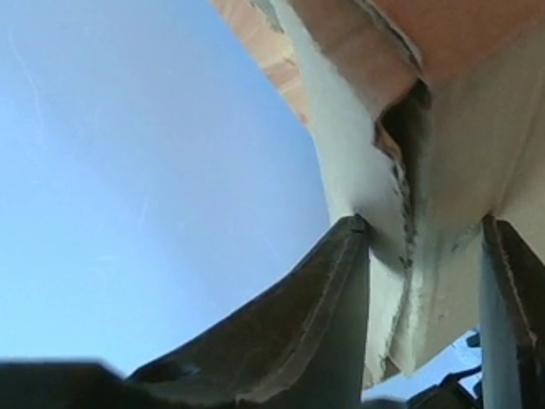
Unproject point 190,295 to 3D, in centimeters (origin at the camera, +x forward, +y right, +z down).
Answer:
(79.2, -8.1, 9.4)

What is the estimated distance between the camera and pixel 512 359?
0.259 ft

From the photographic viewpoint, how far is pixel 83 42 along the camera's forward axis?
2.483 feet

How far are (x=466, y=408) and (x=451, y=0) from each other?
1.522ft

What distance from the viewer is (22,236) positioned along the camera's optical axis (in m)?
0.763

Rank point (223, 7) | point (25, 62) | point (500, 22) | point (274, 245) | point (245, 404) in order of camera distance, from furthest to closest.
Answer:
point (274, 245), point (25, 62), point (223, 7), point (500, 22), point (245, 404)

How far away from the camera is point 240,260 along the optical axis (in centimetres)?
79.6

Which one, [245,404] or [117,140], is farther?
[117,140]

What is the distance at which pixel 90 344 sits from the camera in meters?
0.781

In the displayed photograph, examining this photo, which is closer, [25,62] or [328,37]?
[328,37]

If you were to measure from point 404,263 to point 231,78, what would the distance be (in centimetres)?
66.6

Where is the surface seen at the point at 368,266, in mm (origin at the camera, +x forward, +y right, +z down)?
(138, 19, 12)

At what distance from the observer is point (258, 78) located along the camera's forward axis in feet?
2.563

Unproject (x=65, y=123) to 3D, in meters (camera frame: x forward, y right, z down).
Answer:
(0.760, -0.199, -0.082)

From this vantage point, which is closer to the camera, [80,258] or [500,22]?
[500,22]

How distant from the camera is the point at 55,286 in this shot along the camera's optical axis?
772mm

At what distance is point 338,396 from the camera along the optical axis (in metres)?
0.100

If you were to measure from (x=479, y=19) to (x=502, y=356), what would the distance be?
43mm

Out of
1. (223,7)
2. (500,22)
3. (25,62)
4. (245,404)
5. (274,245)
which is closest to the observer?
(245,404)

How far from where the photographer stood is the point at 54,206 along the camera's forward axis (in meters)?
0.766

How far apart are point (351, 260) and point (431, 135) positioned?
32 millimetres

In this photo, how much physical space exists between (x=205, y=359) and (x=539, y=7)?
6.0 centimetres

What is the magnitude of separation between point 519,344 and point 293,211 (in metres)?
0.721
